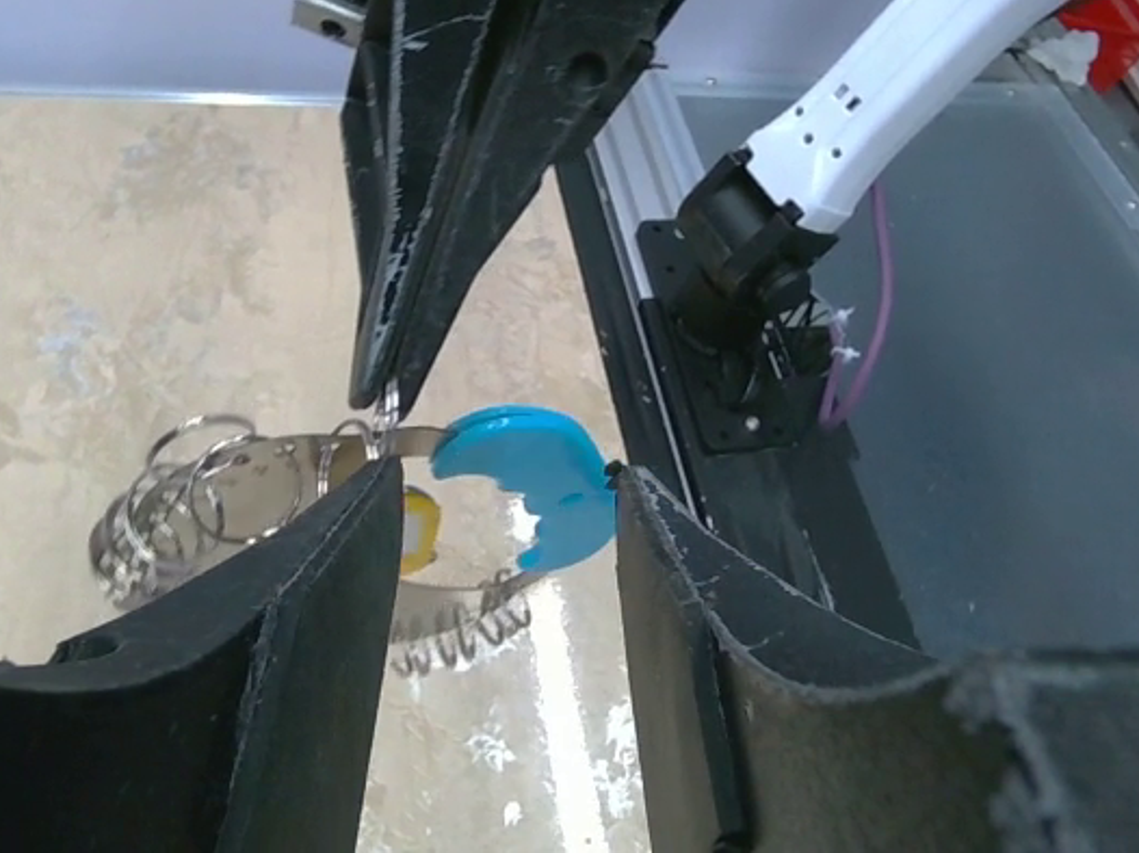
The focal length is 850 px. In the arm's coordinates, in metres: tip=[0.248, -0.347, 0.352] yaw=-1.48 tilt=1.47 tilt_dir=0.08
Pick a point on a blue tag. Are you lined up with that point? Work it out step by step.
Blue tag: pixel (531, 451)
Where the gripper would land, going straight down: (418, 782)
Offset right in the image ≈ 0.009 m
Offset up in the image ≈ 0.024 m
Image right, in the arm's axes = (cos(yaw), sin(yaw)) = (cos(-1.48), sin(-1.48)) = (0.091, -0.996)
Image up, in the arm's axes = (-sin(yaw), cos(yaw)) = (0.996, 0.091)
Move = offset right × image right + offset up × image up = 0.009 × (0.091, -0.996) + 0.024 × (0.996, 0.091) = (0.025, -0.007) m
New position = tip + move = (0.248, -0.347) + (0.025, -0.007) = (0.273, -0.354) m
Distance to move = √(0.025² + (-0.007)²) = 0.026 m
Lined up (within 0.02 m)? 0.026 ≥ 0.02, so no
